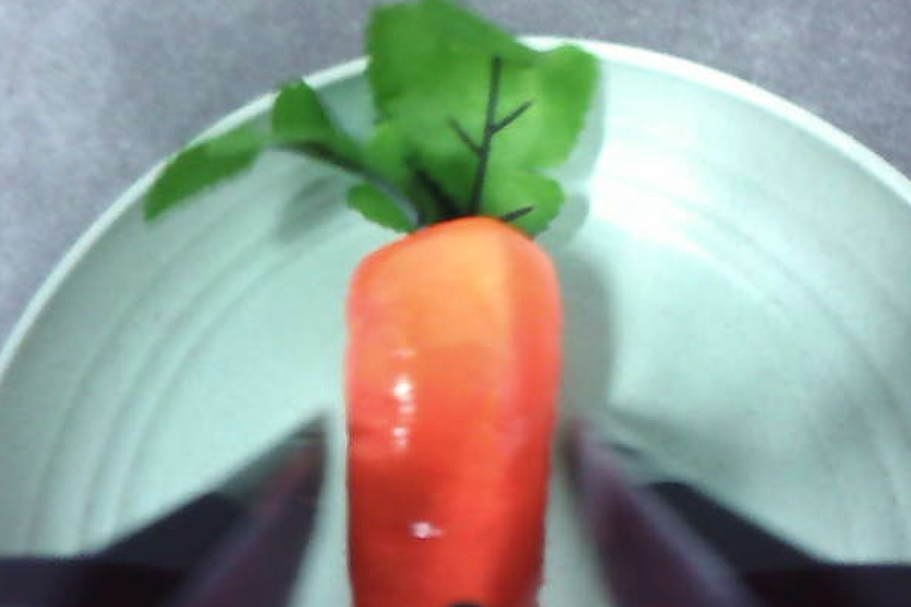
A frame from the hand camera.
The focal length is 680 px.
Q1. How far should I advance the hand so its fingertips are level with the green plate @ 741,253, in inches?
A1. about 0.8 in

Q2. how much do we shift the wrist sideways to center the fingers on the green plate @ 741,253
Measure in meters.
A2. right 0.059 m

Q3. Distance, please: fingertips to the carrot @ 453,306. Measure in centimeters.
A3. about 3.7 cm

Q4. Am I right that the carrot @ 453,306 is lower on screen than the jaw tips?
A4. no

